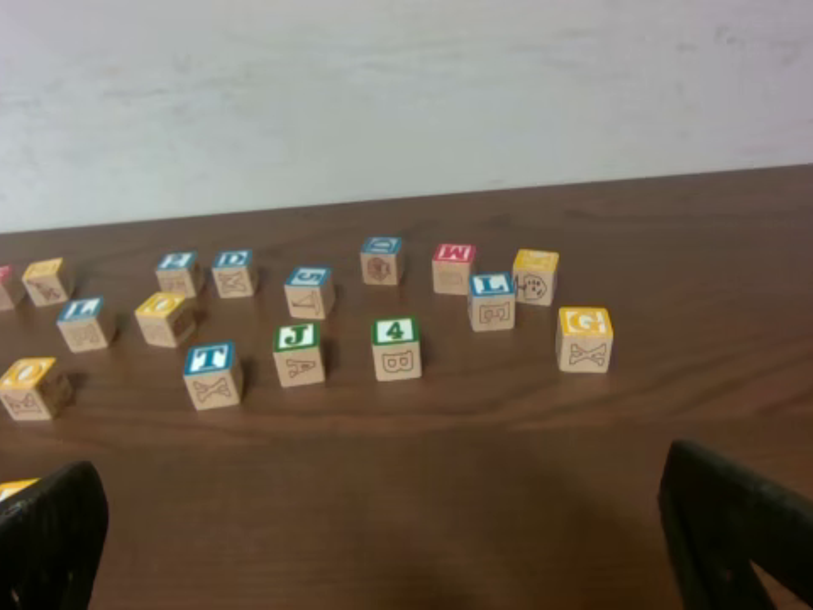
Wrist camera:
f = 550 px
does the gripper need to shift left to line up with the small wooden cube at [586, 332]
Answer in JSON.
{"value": false}
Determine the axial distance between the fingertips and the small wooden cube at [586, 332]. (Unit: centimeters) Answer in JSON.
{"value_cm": 22.9}
